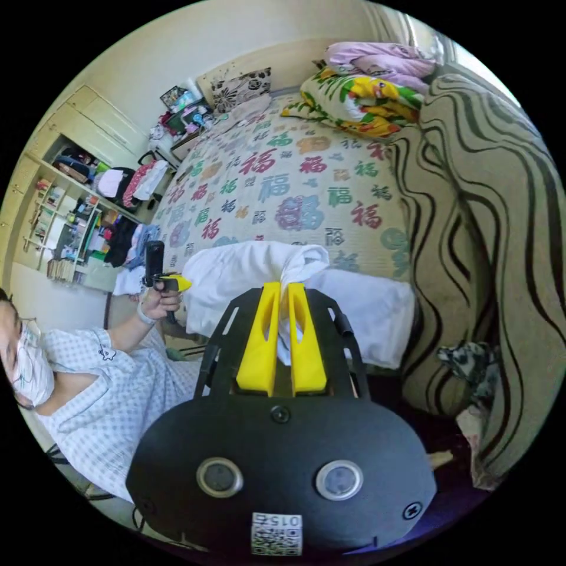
* **the spot at (x=299, y=197) range from camera (inches):** 21
* **distance from camera to the spot at (x=310, y=154) (inches):** 22
* **depth of the spot at (x=268, y=220) (inches):** 22
* **the spot at (x=322, y=198) vs the spot at (x=168, y=249) nearer:** spot at (x=322, y=198)
